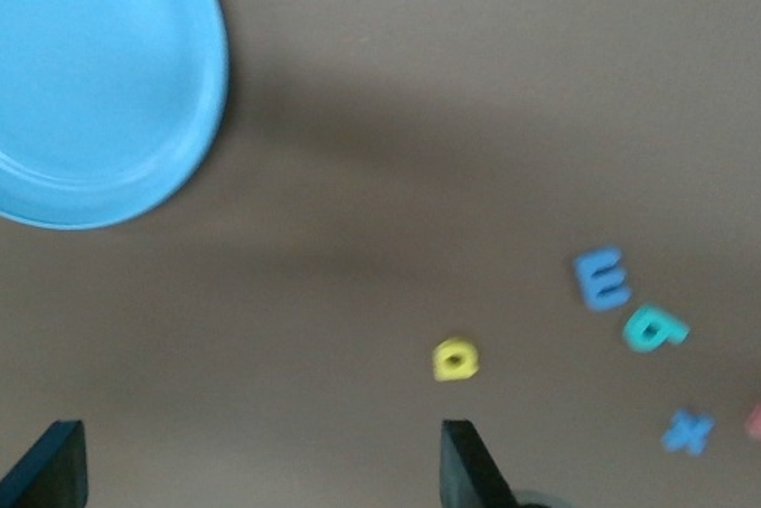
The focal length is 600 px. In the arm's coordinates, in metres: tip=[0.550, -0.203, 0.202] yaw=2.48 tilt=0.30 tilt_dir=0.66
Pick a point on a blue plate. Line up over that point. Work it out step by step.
Blue plate: at (41, 31)
Going straight down, the gripper lands at: (310, 182)
Error right in the image: about -0.147 m
Error up in the image: about 0.090 m
Image right, in the arm's axes = (cos(yaw), sin(yaw)) = (cos(2.48), sin(2.48)) = (-0.789, 0.614)
Image up, in the arm's axes = (-sin(yaw), cos(yaw)) = (-0.614, -0.789)
Move = error right * image right + error up * image up = -0.147 * (-0.789, 0.614) + 0.090 * (-0.614, -0.789) = (0.061, -0.161) m
Goal = tip + move = (0.550, -0.203) + (0.061, -0.161) = (0.611, -0.364) m
Length of the move = sqrt(0.061^2 + (-0.161)^2) = 0.172 m
Lined up before the move (within 0.02 m)? 0.172 >= 0.02, so no
